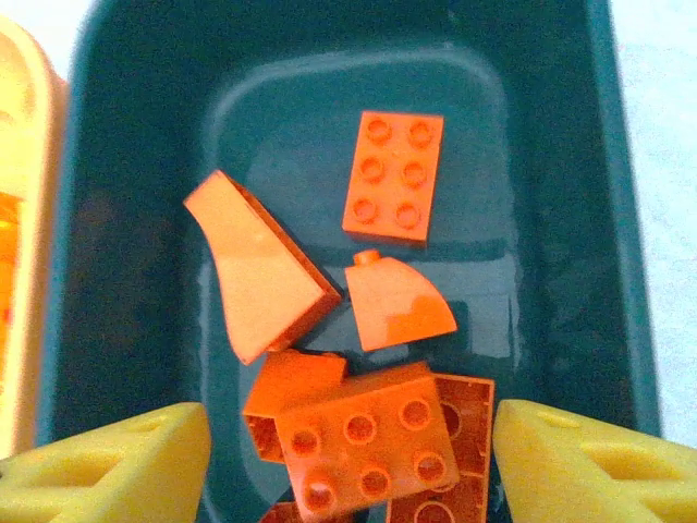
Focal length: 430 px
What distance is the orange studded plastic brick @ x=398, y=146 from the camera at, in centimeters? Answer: It's roughly 16cm from the lens.
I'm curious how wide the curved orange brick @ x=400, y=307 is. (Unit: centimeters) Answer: Just about 3cm.
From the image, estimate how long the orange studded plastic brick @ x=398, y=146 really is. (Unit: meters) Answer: I'd guess 0.05m.
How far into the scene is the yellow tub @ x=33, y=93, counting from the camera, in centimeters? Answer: The yellow tub @ x=33, y=93 sits about 15cm away.
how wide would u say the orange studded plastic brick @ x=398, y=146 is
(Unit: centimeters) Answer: Somewhere near 3cm.
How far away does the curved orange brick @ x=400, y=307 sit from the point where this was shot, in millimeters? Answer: About 141mm.
